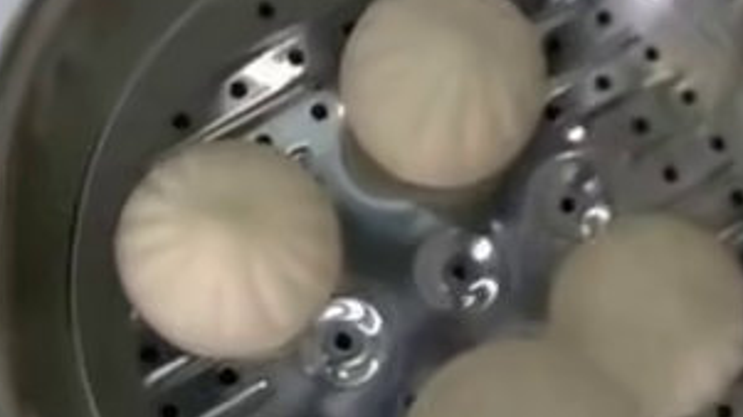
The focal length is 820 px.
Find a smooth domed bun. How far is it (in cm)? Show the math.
Location: (225, 235)
Opposite edges: (151, 326), (304, 172)
Apparent span = sqrt((304 - 151)**2 + (326 - 172)**2) = 217 px
Actual span ~ 7.2 cm
Distance = focal length * actual span / apparent span = 820 * 7.2 / 217 = 27.2 cm
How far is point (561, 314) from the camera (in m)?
0.304
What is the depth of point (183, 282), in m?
0.262
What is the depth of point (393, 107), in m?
0.287
